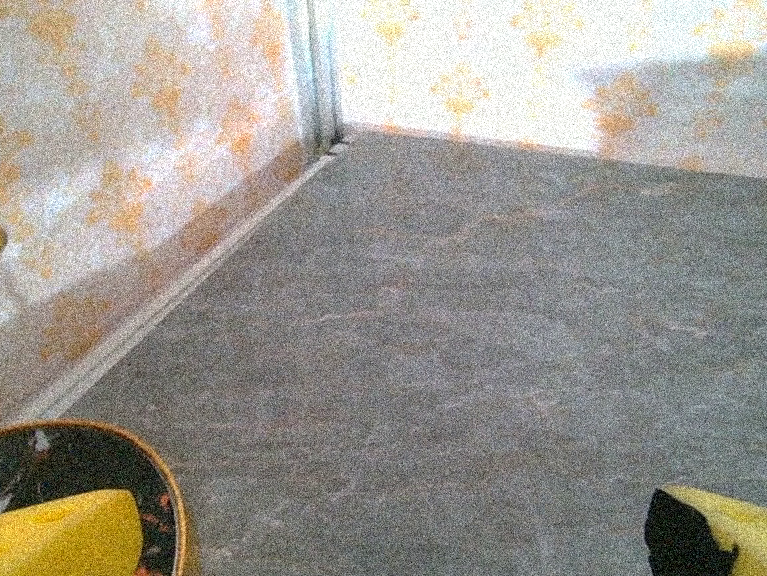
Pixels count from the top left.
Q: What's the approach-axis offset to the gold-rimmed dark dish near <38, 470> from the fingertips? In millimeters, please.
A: 96mm
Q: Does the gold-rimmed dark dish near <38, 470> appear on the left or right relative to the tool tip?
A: left
